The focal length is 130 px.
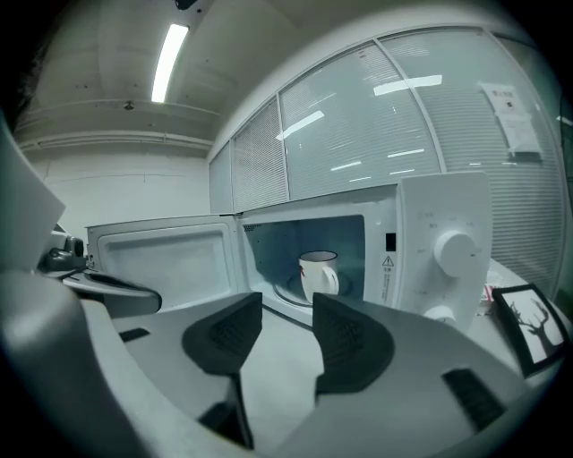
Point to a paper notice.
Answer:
(508, 107)

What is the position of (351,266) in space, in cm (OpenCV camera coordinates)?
(21.5, 12.8, 41.0)

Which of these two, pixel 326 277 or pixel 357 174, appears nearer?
pixel 326 277

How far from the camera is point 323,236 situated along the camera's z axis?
0.469m

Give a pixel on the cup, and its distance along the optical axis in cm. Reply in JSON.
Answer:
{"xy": [318, 274], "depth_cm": 22.5}

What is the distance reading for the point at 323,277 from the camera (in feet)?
0.724

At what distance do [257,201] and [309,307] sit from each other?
4.414 ft

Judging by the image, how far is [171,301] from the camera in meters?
0.220

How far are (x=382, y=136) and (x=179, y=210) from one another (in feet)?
10.329

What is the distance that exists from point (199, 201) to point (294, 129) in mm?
2396

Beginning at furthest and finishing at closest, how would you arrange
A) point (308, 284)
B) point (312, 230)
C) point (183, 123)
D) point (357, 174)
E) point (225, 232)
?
point (183, 123)
point (357, 174)
point (312, 230)
point (225, 232)
point (308, 284)

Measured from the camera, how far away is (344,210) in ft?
0.568

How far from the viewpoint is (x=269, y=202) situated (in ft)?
4.331

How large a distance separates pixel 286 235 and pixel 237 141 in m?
1.860

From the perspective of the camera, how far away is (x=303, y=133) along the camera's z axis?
0.968 metres

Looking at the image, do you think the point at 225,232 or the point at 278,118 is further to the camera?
the point at 278,118

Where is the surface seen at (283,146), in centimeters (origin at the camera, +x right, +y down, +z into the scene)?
(-2.6, -74.9, 113.5)

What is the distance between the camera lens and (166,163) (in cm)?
208.1

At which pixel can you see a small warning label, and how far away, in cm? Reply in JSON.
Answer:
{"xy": [387, 262], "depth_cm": 14.0}

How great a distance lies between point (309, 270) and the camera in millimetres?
235
